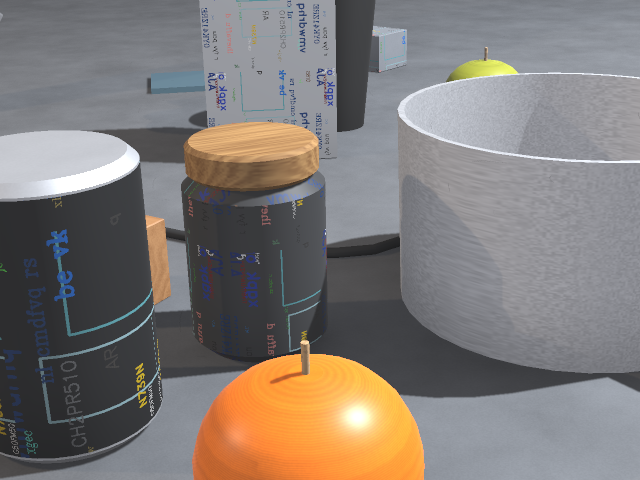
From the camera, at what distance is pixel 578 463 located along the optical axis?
1.112ft

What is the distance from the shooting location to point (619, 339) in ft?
1.285

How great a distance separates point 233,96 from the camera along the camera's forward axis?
67.4 centimetres

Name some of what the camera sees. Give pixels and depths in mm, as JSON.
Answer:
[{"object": "jar", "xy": [255, 239], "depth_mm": 385}]

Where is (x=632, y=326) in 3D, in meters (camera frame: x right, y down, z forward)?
(0.131, 0.036, 0.389)

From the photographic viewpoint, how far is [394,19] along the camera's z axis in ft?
4.337

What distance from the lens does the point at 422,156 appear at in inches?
16.16

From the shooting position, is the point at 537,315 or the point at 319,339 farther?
the point at 319,339

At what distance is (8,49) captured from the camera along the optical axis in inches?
45.76

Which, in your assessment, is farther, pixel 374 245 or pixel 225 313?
pixel 374 245

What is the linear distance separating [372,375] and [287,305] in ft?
0.401

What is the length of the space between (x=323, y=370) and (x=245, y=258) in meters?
0.121

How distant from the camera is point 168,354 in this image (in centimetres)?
42.2

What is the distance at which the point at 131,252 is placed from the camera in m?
0.335

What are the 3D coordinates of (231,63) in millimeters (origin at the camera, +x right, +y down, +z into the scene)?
(-64, -127, 665)

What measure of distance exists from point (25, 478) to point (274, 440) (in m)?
0.129

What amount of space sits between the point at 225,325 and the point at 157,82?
582 millimetres

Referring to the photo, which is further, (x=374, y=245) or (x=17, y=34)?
(x=17, y=34)
